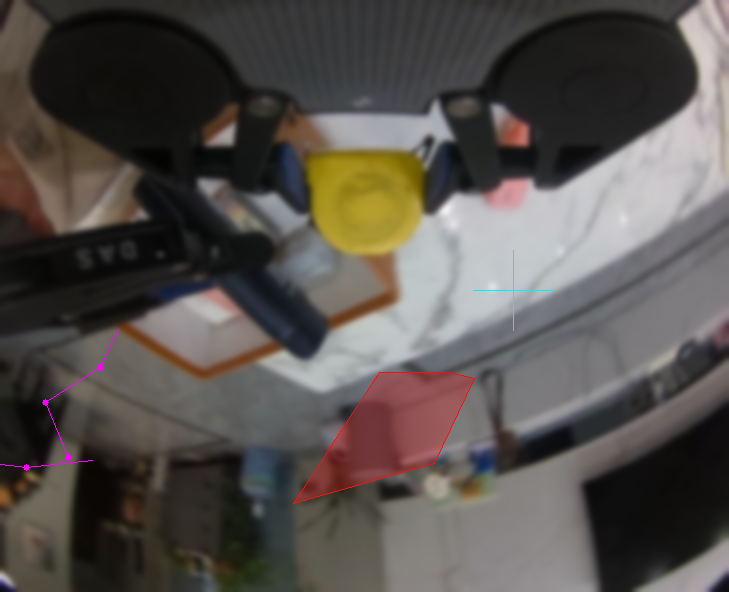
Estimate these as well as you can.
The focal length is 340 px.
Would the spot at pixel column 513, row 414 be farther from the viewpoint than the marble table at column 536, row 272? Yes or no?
Yes.
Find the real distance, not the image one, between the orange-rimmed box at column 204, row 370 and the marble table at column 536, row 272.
It comes to 0.503 meters.
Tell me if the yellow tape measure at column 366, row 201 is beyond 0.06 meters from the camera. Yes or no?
Yes.
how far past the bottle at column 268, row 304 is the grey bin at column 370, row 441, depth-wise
By about 1.463 meters.
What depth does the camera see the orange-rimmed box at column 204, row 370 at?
The depth is 0.419 meters.
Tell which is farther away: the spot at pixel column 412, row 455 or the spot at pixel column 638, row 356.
The spot at pixel column 412, row 455, I'd say.
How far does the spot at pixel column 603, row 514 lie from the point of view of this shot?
1.017 meters, roughly.
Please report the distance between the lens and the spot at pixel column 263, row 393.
1.623 meters or so.
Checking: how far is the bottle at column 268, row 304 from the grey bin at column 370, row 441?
That's roughly 1.660 meters.
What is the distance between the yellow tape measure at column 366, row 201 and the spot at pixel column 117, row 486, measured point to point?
About 5.517 meters, straight-line.
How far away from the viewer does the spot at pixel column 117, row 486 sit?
It's about 3.275 meters away.
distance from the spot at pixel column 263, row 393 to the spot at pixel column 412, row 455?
It's about 0.854 meters.
